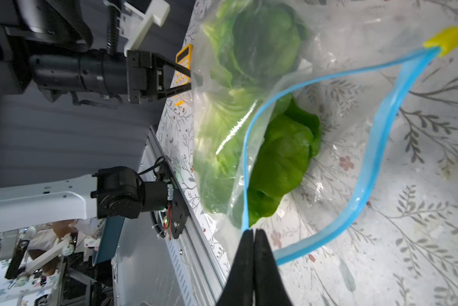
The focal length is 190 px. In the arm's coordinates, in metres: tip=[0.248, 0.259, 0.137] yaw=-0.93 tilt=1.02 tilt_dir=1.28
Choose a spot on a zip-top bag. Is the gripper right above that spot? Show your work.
Zip-top bag: pixel (341, 50)
Spot straight below the gripper: (349, 218)
Offset right in the picture: about 0.012 m (as if seen from straight overhead; perspective puts the point's pixel left of the landing spot)
Offset up in the picture: about 0.162 m
Picture right, in the arm's axes = (cos(yaw), sin(yaw)) = (cos(-0.93), sin(-0.93)) = (0.598, -0.802)
Picture up, in the arm's axes = (-sin(yaw), cos(yaw)) = (0.802, 0.598)
Move = offset right * picture right + offset up * picture up = 0.012 * (0.598, -0.802) + 0.162 * (0.802, 0.598) = (0.137, 0.087) m
Target = tip + move = (0.248, 0.259) + (0.137, 0.087) = (0.385, 0.346) m
Length of the move = sqrt(0.137^2 + 0.087^2) = 0.162 m
Lined up (within 0.02 m)? 0.162 >= 0.02, so no
